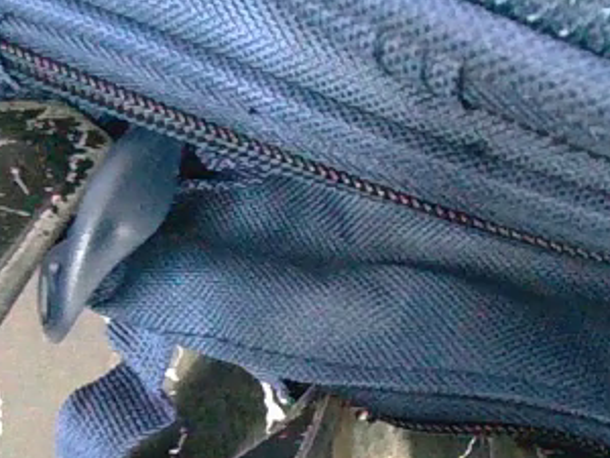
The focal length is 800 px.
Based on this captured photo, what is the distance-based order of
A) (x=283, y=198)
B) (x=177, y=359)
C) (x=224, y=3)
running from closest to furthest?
1. (x=224, y=3)
2. (x=283, y=198)
3. (x=177, y=359)

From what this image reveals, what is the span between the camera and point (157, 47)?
10.0 cm

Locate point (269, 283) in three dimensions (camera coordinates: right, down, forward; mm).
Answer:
(-5, 9, 125)

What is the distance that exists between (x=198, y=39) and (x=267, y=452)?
0.172ft

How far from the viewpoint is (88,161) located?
0.13 m

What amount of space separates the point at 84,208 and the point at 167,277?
2.0cm

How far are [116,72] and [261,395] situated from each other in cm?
8.8

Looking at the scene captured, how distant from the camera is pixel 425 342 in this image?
0.11 meters

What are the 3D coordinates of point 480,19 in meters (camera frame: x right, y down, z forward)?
(0.015, -0.017, 0.066)

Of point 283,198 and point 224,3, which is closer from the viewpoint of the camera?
point 224,3

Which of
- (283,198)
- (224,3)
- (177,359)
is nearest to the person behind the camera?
(224,3)

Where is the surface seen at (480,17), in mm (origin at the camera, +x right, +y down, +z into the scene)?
(15, -17, 66)

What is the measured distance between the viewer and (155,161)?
125 mm

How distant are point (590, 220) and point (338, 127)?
30mm

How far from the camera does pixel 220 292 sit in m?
0.13

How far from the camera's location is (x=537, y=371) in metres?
0.10

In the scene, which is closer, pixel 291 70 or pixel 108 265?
pixel 291 70

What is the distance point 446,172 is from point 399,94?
1.1cm

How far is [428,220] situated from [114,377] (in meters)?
0.09

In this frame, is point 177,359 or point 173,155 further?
point 177,359

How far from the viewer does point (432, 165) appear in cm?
8.8

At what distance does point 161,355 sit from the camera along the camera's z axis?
0.521ft

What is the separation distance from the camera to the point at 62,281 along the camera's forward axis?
0.408 ft
